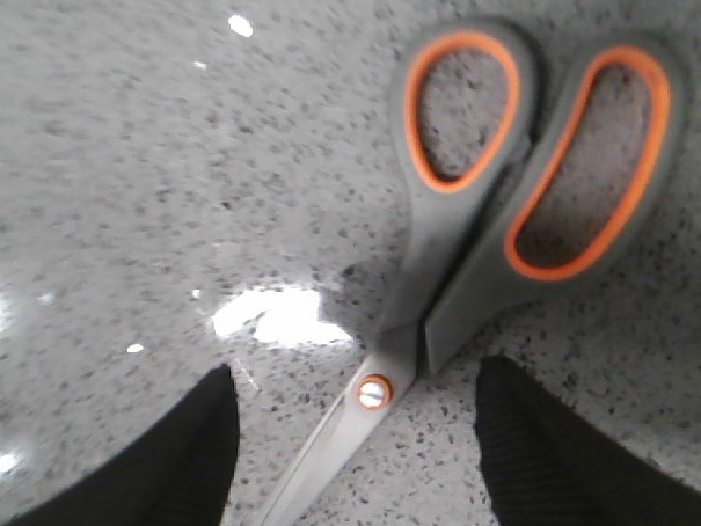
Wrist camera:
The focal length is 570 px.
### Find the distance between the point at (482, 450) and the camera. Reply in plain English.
About 0.115 metres.

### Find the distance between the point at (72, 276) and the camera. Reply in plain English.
About 0.198 metres.

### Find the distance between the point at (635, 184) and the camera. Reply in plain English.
About 0.151 metres.

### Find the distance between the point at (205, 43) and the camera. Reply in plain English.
About 0.181 metres.

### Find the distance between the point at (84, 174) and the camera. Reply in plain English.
About 0.194 metres.

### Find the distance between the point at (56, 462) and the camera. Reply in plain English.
About 0.206 metres.

